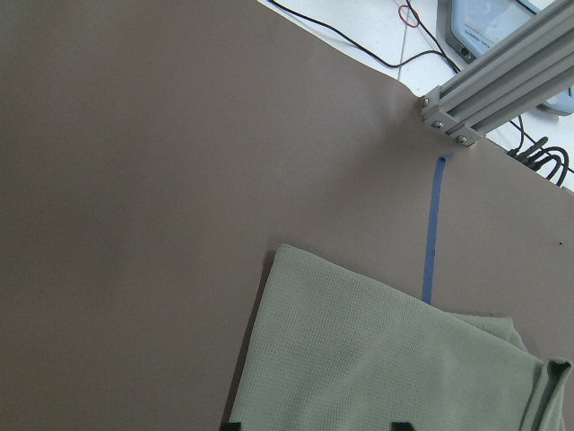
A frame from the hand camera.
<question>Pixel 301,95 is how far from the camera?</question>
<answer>Pixel 301,95 sits about 36.4 cm away.</answer>
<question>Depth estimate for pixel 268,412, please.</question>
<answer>Maybe 26.7 cm.</answer>
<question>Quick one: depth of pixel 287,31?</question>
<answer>It's about 38.0 cm away.</answer>
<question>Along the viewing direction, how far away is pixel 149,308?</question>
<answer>The camera is 25.6 cm from pixel 149,308.</answer>
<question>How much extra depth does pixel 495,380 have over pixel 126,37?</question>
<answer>The gap is 5.6 cm.</answer>
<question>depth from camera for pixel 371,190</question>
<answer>Pixel 371,190 sits about 36.7 cm away.</answer>
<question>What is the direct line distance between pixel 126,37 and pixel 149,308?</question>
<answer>Somewhere around 19.7 cm.</answer>
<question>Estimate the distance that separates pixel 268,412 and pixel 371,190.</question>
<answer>Close to 19.8 cm.</answer>
